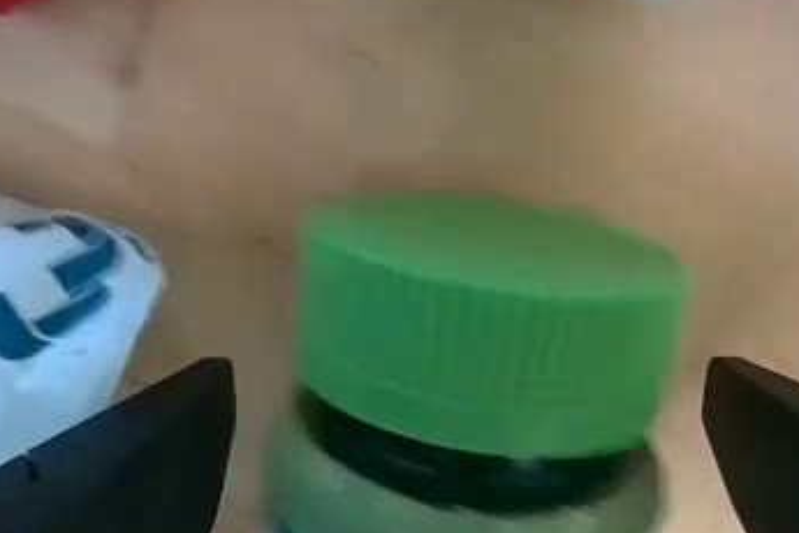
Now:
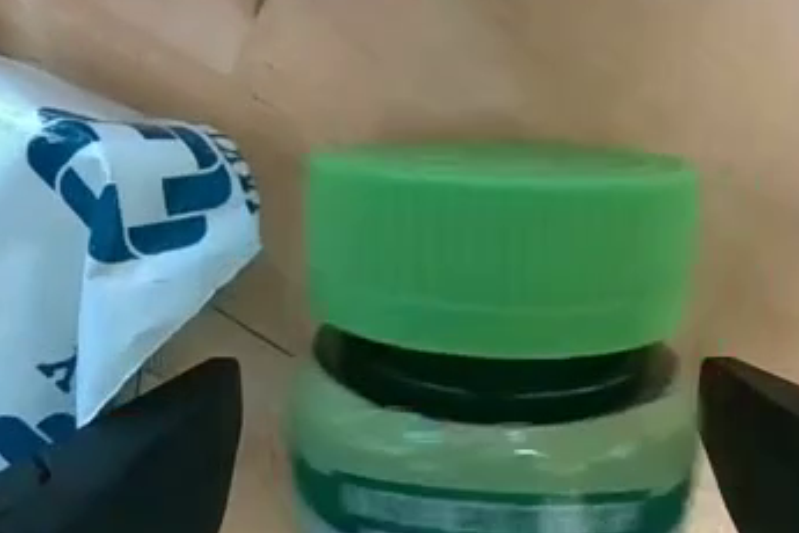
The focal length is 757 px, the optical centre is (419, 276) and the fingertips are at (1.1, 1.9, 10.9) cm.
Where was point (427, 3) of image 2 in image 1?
[297, 70]
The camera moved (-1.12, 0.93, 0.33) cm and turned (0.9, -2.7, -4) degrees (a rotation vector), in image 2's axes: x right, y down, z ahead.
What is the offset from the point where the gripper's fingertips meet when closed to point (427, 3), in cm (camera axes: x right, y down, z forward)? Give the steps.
Same point in image 1: (297, 70)
Lens distortion: small
Corrected for the turn = (297, 70) rotated by (-0.9, 2.7, 4) degrees = (348, 77)
Parallax in x = 348 − 427 = -79 px
Pixels from centre = 348 − 419 = -71 px
Depth = (focal length × move right − pixels from centre × move ahead) / parallax = (757 × (-1.12) − (-71) × 0.33) / (-79) = (-847.84 − (-23.43)) / (-79) = -824.41 / (-79) = 10.4 cm
Right of the camera = (x − centre x) × depth / focal length = (427 − 419) × 10.4 / 757 = 0.1 cm
Down from the camera = (y − centre y) × depth / focal length = (3 − 276) × 10.4 / 757 = -3.8 cm
From the fingertips = (right, down, depth) − fingertips = (0.1, -3.8, 10.4) − (1.1, 1.9, 10.9) = (-1.0, -5.7, -0.5) cm
Between the fingers? no
